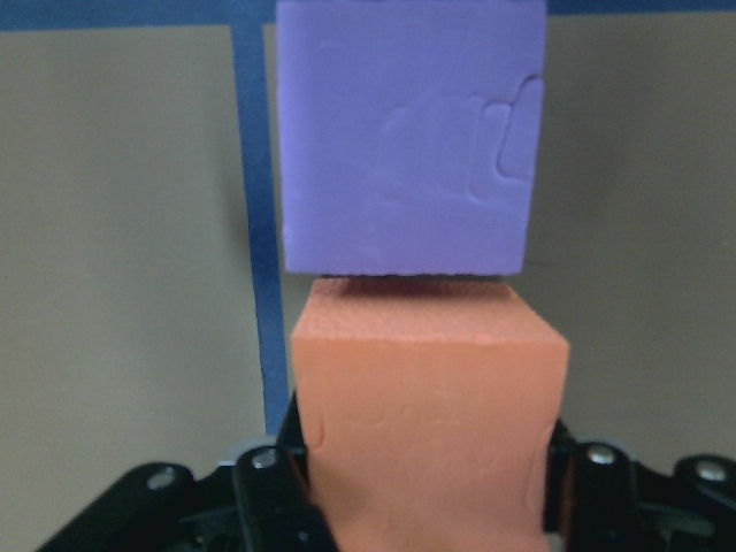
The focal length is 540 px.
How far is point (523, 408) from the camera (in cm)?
11.7
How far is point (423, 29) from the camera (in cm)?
11.1
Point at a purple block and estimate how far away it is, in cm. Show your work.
Location: (407, 137)
Edge pixels: (280, 138), (538, 138)
Span in the image = 538 - 280 = 258 px
True span: about 5.7 cm
Depth = focal length * true span / span in the image = 540 * 5.7 / 258 = 11.9 cm
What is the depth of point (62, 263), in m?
0.189
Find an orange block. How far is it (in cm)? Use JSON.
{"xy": [427, 403], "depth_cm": 11.8}
